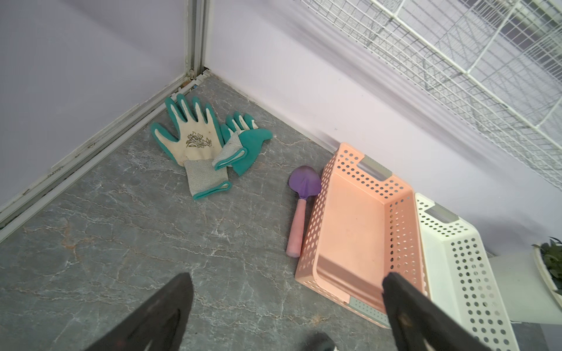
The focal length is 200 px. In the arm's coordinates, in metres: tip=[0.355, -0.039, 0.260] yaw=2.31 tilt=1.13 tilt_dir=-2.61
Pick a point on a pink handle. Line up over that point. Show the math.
Pink handle: at (297, 227)
Where the gripper would land: (211, 309)
Gap right in the picture ≈ 0.125 m
Gap up in the picture ≈ 0.121 m
Picture right, in the arm's axes = (cos(yaw), sin(yaw)) = (cos(2.31), sin(2.31)) = (-0.674, 0.739)
Picture up, in the arm's axes = (-sin(yaw), cos(yaw)) = (-0.739, -0.674)
Move = gap right × picture right + gap up × picture up = 0.125 × (-0.674, 0.739) + 0.121 × (-0.739, -0.674) = (-0.174, 0.011) m
Goal = tip + move = (0.355, -0.039) + (-0.174, 0.011) = (0.181, -0.028) m
Length of the move = √((-0.174)² + 0.011²) = 0.174 m
Already lined up (within 0.02 m)? 0.174 ≥ 0.02, so no
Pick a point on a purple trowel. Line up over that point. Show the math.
Purple trowel: at (305, 183)
Where the gripper would land: (211, 309)
Gap right in the picture ≈ 0.147 m
Gap up in the picture ≈ 0.215 m
Picture right, in the arm's axes = (cos(yaw), sin(yaw)) = (cos(2.31), sin(2.31)) = (-0.674, 0.739)
Picture up, in the arm's axes = (-sin(yaw), cos(yaw)) = (-0.739, -0.674)
Move = gap right × picture right + gap up × picture up = 0.147 × (-0.674, 0.739) + 0.215 × (-0.739, -0.674) = (-0.258, -0.036) m
Goal = tip + move = (0.355, -0.039) + (-0.258, -0.036) = (0.097, -0.075) m
Length of the move = √((-0.258)² + (-0.036)²) = 0.260 m
Already lined up (within 0.02 m)? 0.260 ≥ 0.02, so no
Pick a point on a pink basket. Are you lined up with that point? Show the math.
Pink basket: at (361, 240)
Where the gripper would land: (211, 309)
Gap right in the picture ≈ 0.294 m
Gap up in the picture ≈ 0.124 m
Picture right, in the arm's axes = (cos(yaw), sin(yaw)) = (cos(2.31), sin(2.31)) = (-0.674, 0.739)
Picture up, in the arm's axes = (-sin(yaw), cos(yaw)) = (-0.739, -0.674)
Move = gap right × picture right + gap up × picture up = 0.294 × (-0.674, 0.739) + 0.124 × (-0.739, -0.674) = (-0.290, 0.134) m
Goal = tip + move = (0.355, -0.039) + (-0.290, 0.134) = (0.065, 0.095) m
Length of the move = √((-0.290)² + 0.134²) = 0.319 m
Lined up (within 0.02 m)? 0.319 ≥ 0.02, so no
